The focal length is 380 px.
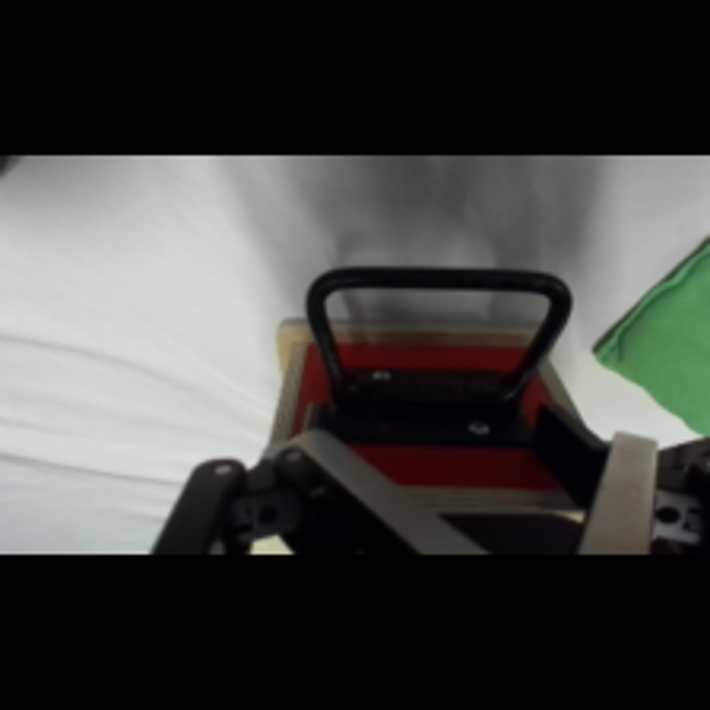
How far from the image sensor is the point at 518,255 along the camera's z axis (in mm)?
183

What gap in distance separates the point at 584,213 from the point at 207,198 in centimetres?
16.7

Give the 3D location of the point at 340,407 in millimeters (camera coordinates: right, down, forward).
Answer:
(-6, 20, 157)

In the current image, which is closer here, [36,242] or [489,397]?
[489,397]

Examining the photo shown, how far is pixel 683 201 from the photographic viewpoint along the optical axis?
0.542 feet

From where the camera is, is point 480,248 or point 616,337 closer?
point 480,248

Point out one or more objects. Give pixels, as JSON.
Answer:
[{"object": "handle", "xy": [435, 280]}]

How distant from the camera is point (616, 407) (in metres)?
0.246

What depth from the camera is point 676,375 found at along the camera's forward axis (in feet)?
0.682

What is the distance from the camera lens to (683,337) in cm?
20.0

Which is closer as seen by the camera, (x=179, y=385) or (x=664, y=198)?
(x=664, y=198)

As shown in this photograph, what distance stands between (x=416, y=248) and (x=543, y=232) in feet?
0.189

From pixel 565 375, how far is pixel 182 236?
224 millimetres

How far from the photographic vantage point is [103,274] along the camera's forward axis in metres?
0.196

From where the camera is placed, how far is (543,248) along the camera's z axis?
18.1cm

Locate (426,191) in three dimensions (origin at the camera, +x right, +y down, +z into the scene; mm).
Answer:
(30, -73, 166)

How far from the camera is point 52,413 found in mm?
266
